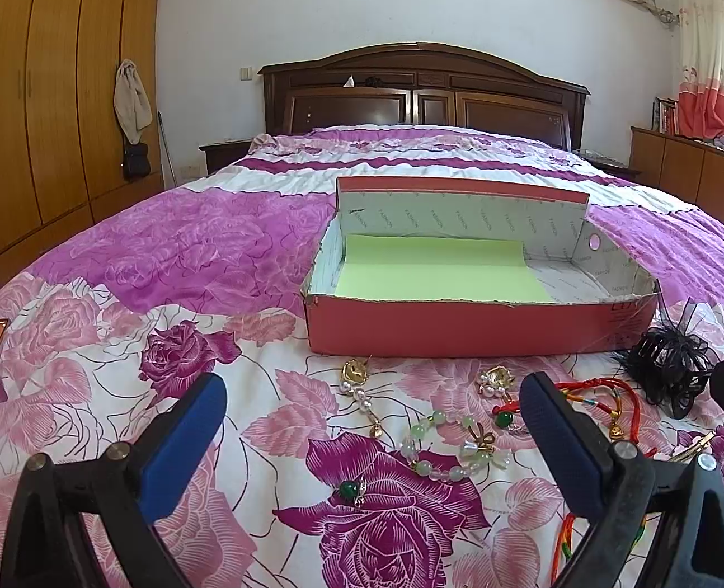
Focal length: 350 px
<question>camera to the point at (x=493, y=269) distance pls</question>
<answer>It's about 33cm away.</answer>
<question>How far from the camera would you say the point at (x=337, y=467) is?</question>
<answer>15cm.</answer>
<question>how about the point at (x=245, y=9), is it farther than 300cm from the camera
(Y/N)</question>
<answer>N</answer>
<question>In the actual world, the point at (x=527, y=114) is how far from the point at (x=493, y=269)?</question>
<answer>~189cm</answer>
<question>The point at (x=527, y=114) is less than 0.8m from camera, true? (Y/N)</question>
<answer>N</answer>
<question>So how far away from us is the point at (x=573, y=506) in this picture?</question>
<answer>6cm or so.</answer>
